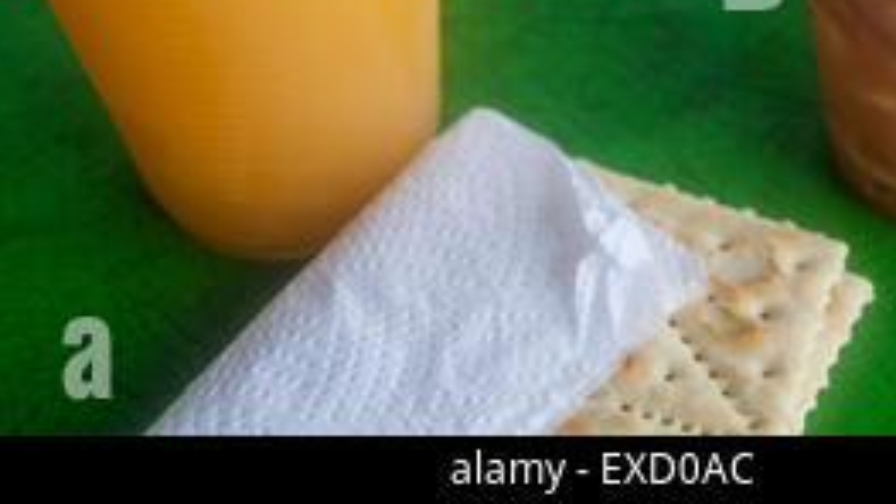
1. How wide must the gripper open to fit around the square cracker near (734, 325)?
It's about 2.2 inches across.
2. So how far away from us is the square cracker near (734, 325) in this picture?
That's 15.5 inches.
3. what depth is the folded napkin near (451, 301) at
Depth: 15.3 inches.
